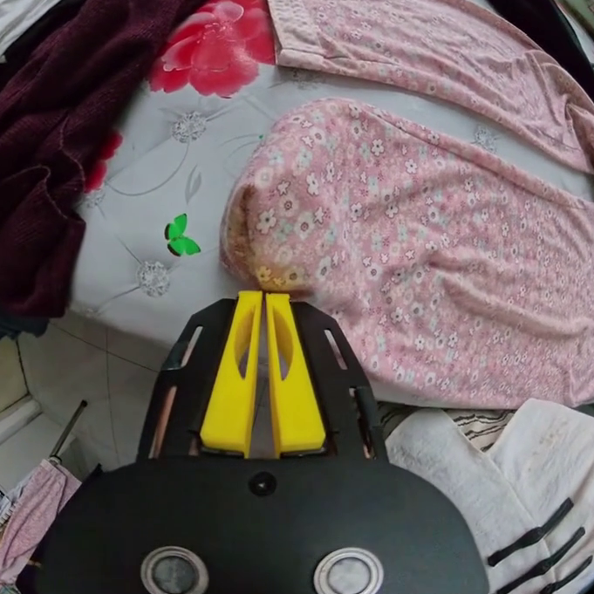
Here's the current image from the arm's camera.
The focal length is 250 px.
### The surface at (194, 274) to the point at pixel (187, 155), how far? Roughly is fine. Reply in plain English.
11 cm or so.

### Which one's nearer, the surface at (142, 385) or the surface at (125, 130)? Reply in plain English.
The surface at (125, 130) is nearer the lens.

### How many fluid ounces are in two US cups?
Two US cups equal 16 US fluid ounces.

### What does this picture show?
A black gripper with yellow jaws reaches toward pink floral fabric on a light, flower-printed surface, with other clothes and cloths around it.

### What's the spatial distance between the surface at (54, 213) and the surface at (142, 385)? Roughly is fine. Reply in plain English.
They're about 136 cm apart.

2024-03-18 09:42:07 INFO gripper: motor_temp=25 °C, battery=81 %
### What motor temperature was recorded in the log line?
25 °C

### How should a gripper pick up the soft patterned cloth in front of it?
Pinch a fold gently and lift slowly.

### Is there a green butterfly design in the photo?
Yes, there is.

